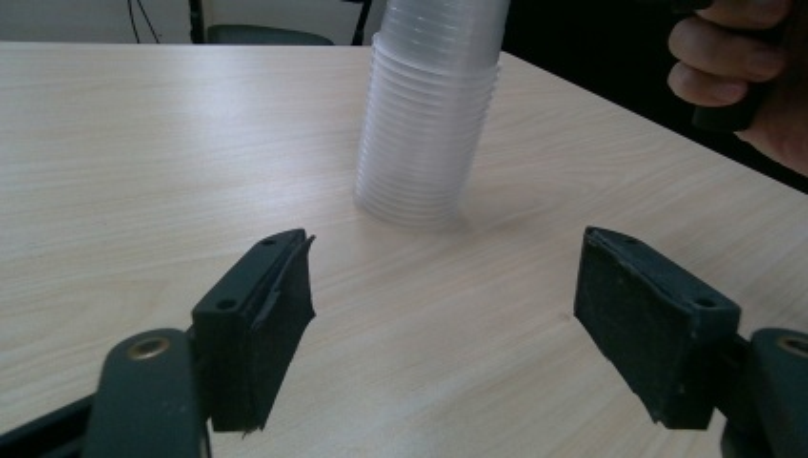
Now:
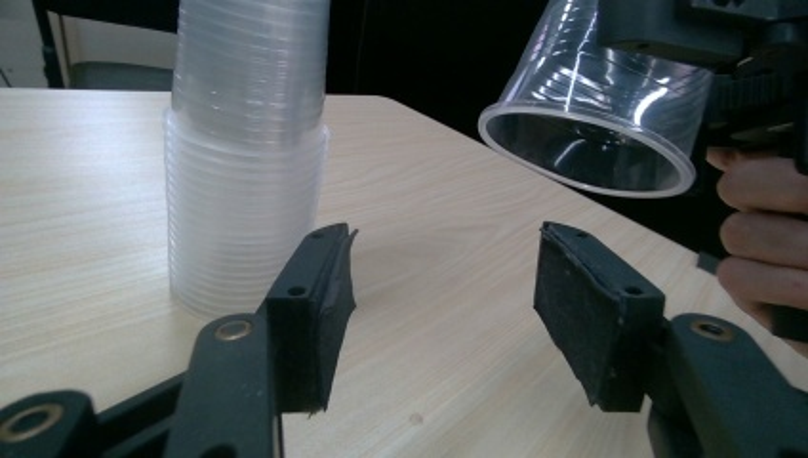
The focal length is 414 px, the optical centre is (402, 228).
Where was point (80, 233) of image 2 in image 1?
[274, 150]
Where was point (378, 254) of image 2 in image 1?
[512, 186]
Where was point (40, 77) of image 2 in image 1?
[187, 39]
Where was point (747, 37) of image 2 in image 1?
out of view
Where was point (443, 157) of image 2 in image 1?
[563, 108]
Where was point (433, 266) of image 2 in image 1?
[563, 200]
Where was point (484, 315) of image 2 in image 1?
hidden
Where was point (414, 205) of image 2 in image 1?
[540, 148]
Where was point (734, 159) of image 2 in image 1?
out of view
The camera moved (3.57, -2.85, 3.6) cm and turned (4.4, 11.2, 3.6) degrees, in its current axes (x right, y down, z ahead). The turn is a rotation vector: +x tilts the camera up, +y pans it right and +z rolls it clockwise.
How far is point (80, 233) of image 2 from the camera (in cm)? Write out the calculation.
In image 1: (274, 150)
Lens distortion: small
With the camera's turn undone = (274, 150) rotated by (-4.4, -11.2, -3.6) degrees = (176, 189)
Disparity in x = 176 − 80 = 96 px
Pixels from centre = 176 − 402 = -226 px
Depth = (focal length × move right − pixels from centre × move ahead) / disparity = (414 × 3.57 − (-226) × 3.6) / 96 = (1477.98 − (-813.6)) / 96 = 2291.58 / 96 = 23.9 cm
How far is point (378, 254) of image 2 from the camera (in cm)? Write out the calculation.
In image 1: (512, 186)
Lens distortion: small
With the camera's turn undone = (512, 186) rotated by (-4.4, -11.2, -3.6) degrees = (427, 215)
Disparity in x = 427 − 378 = 49 px
Pixels from centre = 427 − 402 = 25 px
Depth = (focal length × move right − pixels from centre × move ahead) / disparity = (414 × 3.57 − 25 × 3.6) / 49 = (1477.98 − 90) / 49 = 1387.98 / 49 = 28.3 cm
